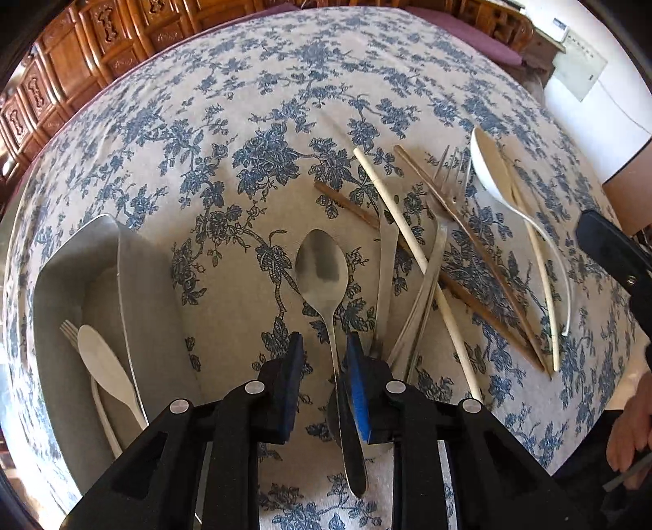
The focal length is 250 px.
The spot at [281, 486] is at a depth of 10.9 cm.
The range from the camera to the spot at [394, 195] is 15.5 cm.
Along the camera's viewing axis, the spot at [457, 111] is 18.4 cm out.
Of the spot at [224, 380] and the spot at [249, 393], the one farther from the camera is the spot at [224, 380].
